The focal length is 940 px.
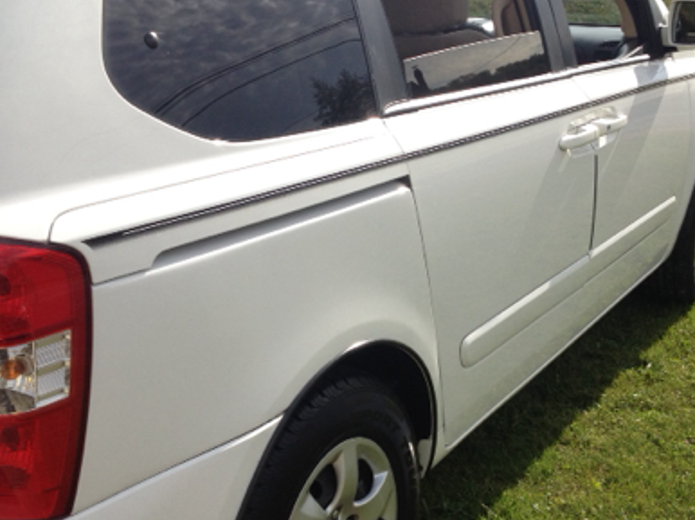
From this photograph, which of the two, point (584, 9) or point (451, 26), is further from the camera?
point (584, 9)

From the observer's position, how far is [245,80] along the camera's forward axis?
6.26 feet

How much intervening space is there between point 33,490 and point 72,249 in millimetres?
380

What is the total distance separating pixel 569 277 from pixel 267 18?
1.57 metres

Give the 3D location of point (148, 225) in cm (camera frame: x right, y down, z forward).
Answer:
(-33, -6, 160)

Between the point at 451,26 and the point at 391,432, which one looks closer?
the point at 391,432

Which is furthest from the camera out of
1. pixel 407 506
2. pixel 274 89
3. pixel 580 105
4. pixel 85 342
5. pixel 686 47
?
pixel 686 47

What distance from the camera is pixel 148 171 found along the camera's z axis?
5.48 ft

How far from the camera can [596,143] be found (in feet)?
10.4

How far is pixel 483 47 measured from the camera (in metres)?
2.89

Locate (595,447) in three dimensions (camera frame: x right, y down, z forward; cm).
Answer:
(90, 68, 335)

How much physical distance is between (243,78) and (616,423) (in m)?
2.26

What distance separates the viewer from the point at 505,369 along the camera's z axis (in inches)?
111

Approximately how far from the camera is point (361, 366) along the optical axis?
2231 mm

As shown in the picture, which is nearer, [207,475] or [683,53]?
[207,475]

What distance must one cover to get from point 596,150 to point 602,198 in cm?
19

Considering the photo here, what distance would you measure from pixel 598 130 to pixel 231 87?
168 centimetres

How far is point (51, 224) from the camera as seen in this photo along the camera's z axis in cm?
150

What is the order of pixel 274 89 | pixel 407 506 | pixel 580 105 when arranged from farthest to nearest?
1. pixel 580 105
2. pixel 407 506
3. pixel 274 89

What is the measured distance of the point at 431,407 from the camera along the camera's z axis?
2.47 m

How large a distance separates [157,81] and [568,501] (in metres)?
1.98

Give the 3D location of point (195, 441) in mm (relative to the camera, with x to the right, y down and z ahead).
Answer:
(-266, 320, 1678)

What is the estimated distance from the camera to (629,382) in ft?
12.7
